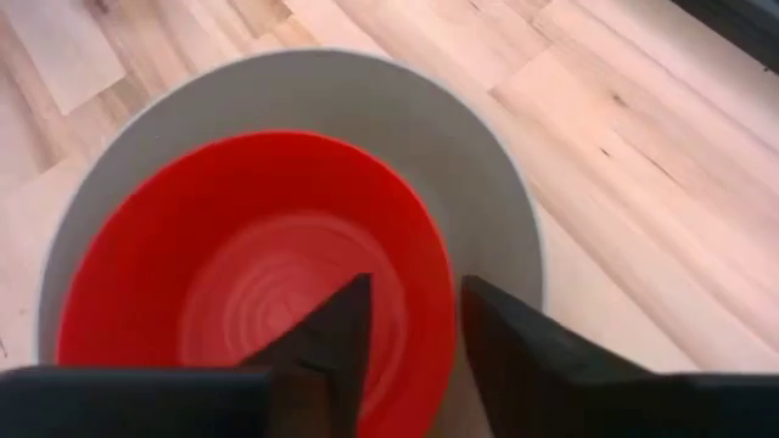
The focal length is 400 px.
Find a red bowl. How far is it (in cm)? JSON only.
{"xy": [276, 213], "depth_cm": 15.7}
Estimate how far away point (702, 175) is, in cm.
17.9
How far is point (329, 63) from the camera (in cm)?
14.8
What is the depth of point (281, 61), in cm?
14.9
